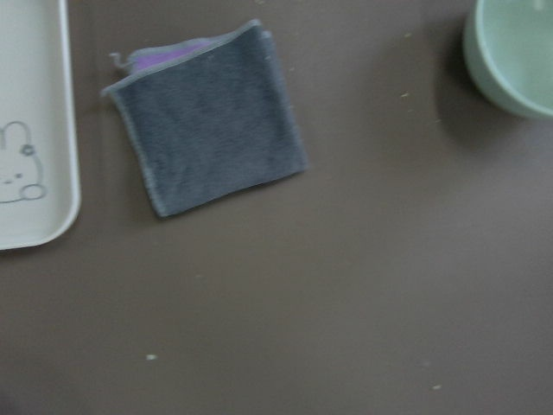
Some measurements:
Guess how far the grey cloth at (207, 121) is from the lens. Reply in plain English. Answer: Depth: 0.314 metres.
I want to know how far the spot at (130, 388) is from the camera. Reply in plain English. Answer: Approximately 0.308 metres.
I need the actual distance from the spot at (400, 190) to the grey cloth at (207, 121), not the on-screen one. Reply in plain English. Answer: 0.164 metres
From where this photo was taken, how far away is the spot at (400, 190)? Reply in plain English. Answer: Depth: 0.324 metres.
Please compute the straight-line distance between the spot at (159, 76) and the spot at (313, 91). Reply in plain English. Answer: Best guess: 0.122 metres.
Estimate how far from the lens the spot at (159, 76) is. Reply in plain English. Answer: 0.313 metres or so.
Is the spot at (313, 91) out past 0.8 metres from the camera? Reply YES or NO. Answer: NO
